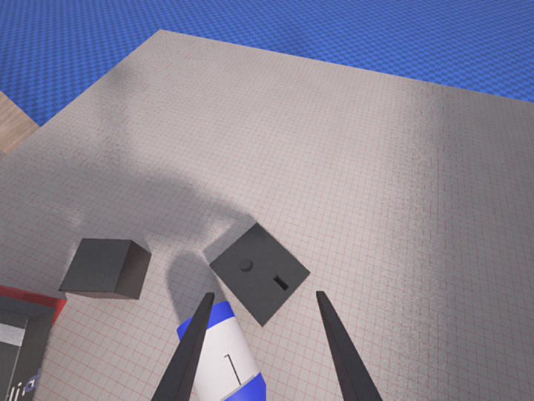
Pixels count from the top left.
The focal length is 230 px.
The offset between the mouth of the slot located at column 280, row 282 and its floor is 1 cm.
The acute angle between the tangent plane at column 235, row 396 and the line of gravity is 79 degrees.
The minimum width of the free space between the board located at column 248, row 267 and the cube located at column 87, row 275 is 7 cm.
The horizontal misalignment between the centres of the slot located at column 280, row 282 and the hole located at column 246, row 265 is 4 cm.
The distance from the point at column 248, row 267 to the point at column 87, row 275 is 15 cm.
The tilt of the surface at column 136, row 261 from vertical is 0 degrees.
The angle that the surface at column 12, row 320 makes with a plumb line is 66 degrees.
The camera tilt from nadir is 30 degrees.
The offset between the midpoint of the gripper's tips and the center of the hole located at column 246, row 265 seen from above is 4 cm.
